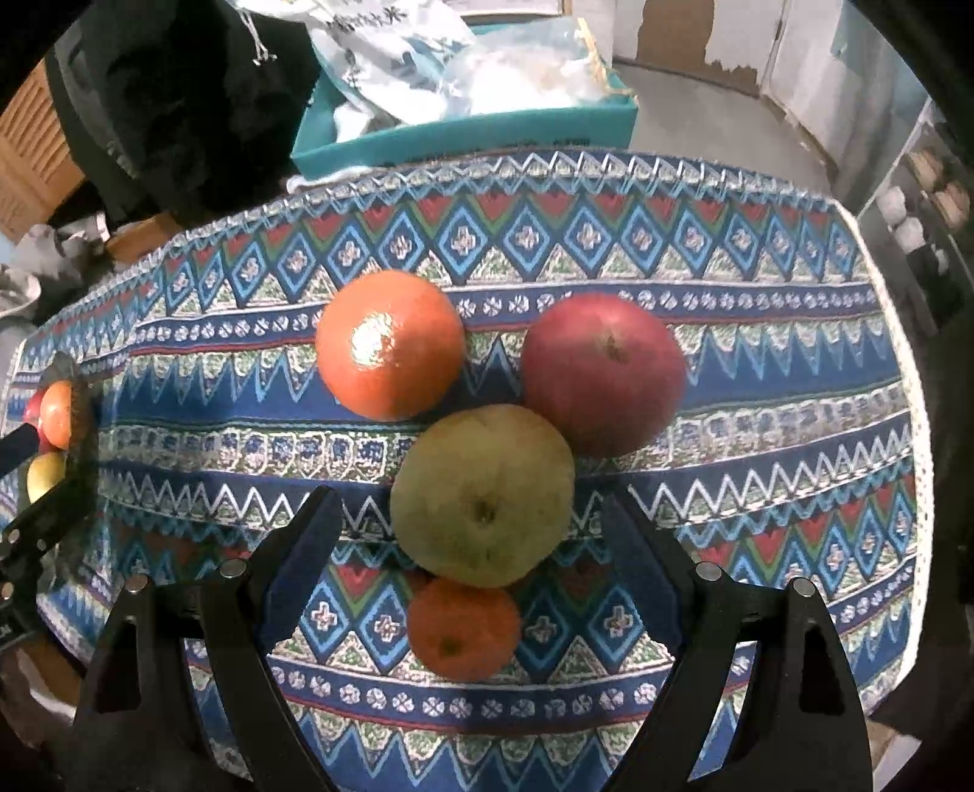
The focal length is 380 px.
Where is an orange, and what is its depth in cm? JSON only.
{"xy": [390, 345], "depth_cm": 14.3}
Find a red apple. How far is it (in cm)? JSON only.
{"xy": [603, 370], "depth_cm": 12.9}
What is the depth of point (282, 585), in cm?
7.1
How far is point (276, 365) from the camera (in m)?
0.20
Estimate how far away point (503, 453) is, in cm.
10.5
